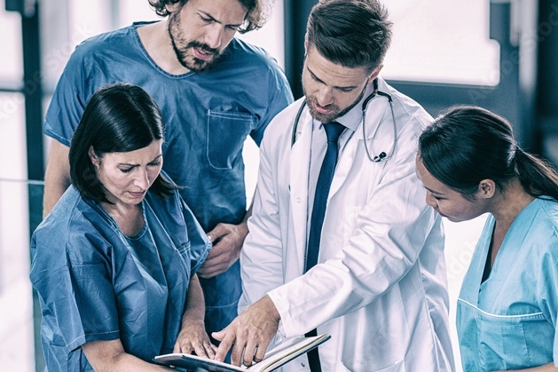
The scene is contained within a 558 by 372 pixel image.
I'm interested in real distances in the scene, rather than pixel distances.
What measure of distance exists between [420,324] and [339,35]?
69cm

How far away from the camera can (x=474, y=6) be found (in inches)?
166

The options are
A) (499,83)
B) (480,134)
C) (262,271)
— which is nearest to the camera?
(480,134)

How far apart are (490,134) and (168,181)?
749 mm

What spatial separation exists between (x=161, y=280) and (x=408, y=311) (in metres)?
0.57

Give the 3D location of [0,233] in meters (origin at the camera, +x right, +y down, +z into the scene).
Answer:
(-0.94, 0.16, 3.71)

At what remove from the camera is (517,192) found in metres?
2.23

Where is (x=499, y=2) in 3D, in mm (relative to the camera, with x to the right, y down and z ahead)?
(751, -624, 3766)

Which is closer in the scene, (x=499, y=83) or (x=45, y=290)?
(x=45, y=290)

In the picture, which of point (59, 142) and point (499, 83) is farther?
point (499, 83)

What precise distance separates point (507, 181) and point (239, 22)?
0.82m

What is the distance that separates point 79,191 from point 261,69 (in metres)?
0.68

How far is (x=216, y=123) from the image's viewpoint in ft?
9.02

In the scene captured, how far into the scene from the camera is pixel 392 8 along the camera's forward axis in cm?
426

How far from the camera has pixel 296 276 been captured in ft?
8.45

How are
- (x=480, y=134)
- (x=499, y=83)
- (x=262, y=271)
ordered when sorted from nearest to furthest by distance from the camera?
1. (x=480, y=134)
2. (x=262, y=271)
3. (x=499, y=83)

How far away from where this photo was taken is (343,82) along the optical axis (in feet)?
7.71

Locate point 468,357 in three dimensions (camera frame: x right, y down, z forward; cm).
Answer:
(42, 38, 240)

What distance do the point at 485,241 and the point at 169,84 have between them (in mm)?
880

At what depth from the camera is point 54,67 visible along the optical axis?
161 inches

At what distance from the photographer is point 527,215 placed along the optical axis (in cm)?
220

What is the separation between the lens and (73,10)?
4305 mm
